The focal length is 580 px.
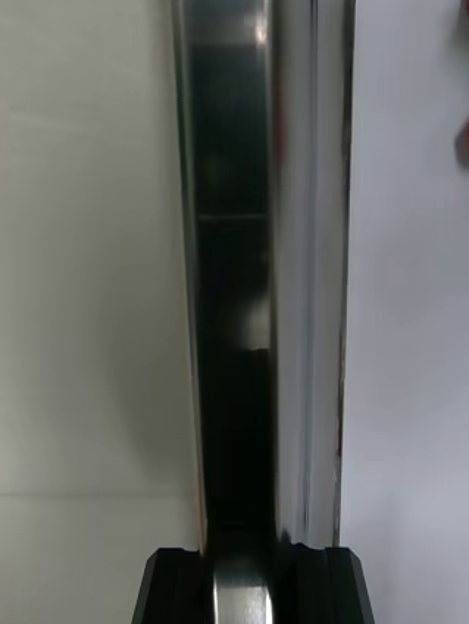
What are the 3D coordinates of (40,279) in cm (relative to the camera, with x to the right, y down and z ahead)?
(-3.4, -0.6, 10.4)

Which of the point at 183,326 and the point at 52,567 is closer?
the point at 183,326

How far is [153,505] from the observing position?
120 millimetres

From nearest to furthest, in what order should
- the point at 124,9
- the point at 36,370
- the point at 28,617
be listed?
1. the point at 124,9
2. the point at 36,370
3. the point at 28,617

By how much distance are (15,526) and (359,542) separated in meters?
0.072

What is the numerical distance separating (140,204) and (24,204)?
0.020 meters

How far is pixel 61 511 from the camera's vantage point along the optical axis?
4.80 inches

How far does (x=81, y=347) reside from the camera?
10.8 centimetres

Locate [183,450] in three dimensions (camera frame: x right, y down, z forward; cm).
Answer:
(-1.0, 2.7, 11.5)

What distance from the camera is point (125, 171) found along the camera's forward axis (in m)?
0.096

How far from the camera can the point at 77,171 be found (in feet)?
0.317

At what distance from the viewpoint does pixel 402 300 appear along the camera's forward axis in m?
0.104

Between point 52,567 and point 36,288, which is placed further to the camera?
point 52,567

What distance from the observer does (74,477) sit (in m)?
0.119

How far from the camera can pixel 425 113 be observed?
0.302 ft

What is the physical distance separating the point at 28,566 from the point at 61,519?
0.015 meters

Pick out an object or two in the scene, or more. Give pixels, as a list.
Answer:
- metal tray (268,182)
